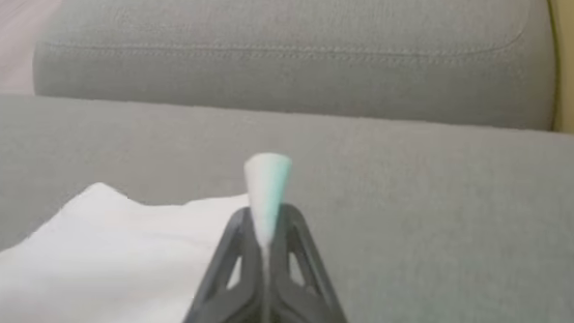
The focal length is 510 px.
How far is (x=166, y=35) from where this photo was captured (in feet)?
1.71

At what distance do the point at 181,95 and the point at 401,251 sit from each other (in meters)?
0.34

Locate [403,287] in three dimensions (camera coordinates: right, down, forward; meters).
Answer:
(0.050, 0.055, 0.222)

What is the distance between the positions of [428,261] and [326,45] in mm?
288

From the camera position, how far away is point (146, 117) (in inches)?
14.00

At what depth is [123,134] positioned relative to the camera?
34.3 cm

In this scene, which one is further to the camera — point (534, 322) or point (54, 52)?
point (54, 52)

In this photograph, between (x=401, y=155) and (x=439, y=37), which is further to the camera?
(x=439, y=37)

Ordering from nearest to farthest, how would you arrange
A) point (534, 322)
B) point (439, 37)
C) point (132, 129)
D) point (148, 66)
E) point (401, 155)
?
point (534, 322) < point (401, 155) < point (132, 129) < point (439, 37) < point (148, 66)

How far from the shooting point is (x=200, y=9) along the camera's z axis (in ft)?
1.72

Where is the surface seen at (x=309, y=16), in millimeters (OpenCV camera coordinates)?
(20, -138, 490)

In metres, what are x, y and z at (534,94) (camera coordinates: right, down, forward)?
(0.219, -0.059, 0.465)

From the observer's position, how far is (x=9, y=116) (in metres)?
0.38

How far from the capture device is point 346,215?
259 mm

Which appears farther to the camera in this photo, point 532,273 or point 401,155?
point 401,155

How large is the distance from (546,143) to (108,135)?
27.4cm

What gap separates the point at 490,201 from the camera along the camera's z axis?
0.26m

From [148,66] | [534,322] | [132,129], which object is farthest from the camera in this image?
[148,66]

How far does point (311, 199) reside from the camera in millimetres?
272

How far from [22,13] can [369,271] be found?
5.144 ft

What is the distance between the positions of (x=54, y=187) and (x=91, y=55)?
0.924ft

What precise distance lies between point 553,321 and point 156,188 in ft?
0.68

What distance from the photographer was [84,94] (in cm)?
55.2
